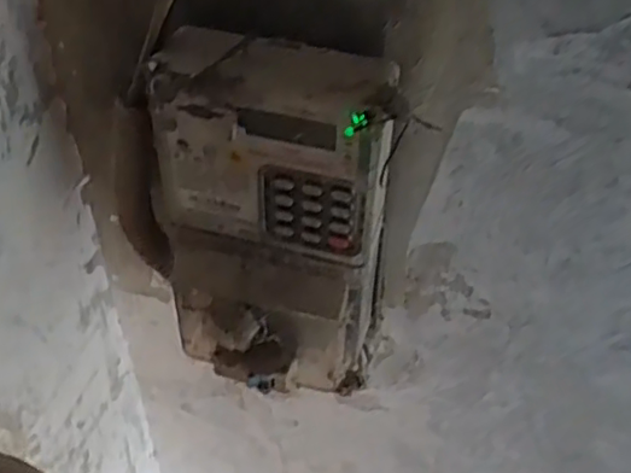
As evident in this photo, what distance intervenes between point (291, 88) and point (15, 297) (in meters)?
0.21

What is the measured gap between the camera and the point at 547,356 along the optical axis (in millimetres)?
444

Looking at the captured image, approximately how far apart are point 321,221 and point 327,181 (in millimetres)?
24

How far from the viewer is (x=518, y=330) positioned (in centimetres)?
43.5

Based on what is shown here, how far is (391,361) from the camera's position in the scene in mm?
487

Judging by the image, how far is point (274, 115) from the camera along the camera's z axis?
328 millimetres

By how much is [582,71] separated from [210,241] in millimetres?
199

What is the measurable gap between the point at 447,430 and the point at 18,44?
362 mm

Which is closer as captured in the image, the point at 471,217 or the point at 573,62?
the point at 573,62

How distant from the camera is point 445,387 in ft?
1.60

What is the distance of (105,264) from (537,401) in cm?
30.1

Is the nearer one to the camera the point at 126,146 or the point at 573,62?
the point at 573,62

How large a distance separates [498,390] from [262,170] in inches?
8.86

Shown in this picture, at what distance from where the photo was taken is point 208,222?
38.5 centimetres

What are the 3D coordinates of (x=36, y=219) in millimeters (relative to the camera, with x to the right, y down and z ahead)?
(-159, -10, 425)

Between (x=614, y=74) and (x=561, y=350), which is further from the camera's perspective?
(x=561, y=350)

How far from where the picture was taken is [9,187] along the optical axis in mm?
395

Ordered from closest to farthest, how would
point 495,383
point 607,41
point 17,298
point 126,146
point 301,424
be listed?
1. point 607,41
2. point 126,146
3. point 17,298
4. point 495,383
5. point 301,424

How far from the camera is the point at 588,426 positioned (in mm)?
478

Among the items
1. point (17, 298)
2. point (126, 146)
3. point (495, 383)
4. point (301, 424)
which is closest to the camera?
point (126, 146)

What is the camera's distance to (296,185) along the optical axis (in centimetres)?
35.4

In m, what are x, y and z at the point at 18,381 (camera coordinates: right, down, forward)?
(-0.180, 0.088, 0.451)

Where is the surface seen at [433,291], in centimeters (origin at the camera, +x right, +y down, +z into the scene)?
(6.9, 3.2, 43.5)
